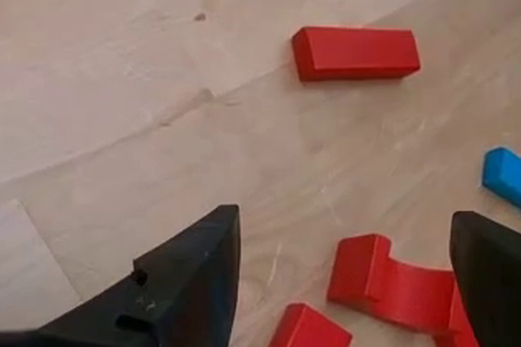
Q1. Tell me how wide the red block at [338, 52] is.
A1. The breadth of the red block at [338, 52] is about 2.7 centimeters.

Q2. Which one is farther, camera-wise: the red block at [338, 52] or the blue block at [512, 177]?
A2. Of the pair the red block at [338, 52] and the blue block at [512, 177], the one farther out is the blue block.

